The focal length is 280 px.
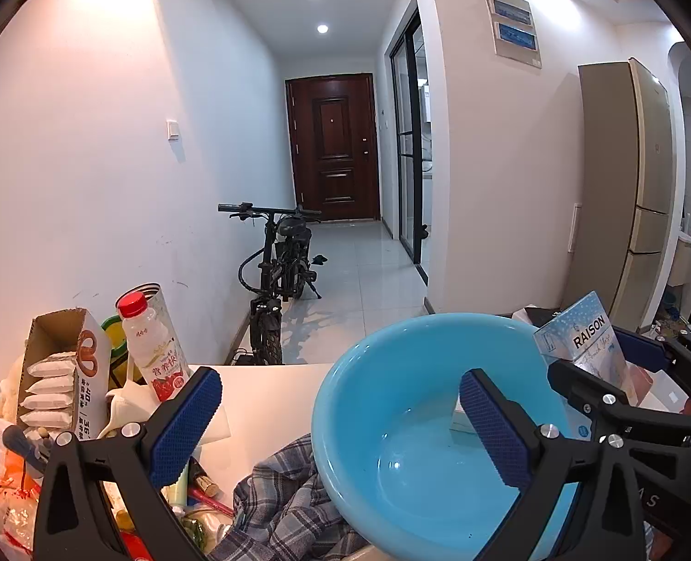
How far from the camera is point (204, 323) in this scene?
124.7 centimetres

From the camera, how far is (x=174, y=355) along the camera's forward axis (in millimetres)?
322

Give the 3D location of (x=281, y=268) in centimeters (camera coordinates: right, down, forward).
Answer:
(-35.2, -6.6, 151.9)

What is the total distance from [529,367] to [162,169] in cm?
127.2

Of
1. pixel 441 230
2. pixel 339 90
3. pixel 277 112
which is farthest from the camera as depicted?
pixel 339 90

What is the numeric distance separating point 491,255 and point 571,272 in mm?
666

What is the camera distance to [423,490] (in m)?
0.23

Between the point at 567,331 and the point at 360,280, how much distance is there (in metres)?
2.23

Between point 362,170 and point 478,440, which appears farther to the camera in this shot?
point 362,170

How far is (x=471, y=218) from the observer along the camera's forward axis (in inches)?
53.75

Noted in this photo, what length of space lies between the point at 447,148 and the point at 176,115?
1.29 m

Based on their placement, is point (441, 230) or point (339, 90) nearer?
point (441, 230)

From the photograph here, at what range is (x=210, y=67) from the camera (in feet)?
3.74

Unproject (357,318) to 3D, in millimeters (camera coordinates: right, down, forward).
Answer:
(79, 249, 1858)

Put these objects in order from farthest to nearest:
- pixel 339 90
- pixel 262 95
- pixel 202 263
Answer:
pixel 339 90, pixel 262 95, pixel 202 263

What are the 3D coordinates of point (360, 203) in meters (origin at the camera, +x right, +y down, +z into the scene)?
(0.213, -1.068, 3.827)

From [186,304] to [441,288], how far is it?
4.432 feet

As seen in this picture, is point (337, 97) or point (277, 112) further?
point (337, 97)

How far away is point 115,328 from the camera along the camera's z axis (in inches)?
16.72

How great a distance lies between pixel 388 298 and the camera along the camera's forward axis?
2.06m

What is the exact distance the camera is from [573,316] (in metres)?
0.12

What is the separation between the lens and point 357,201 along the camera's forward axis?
381.2 centimetres

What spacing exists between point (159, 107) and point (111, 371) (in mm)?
1050
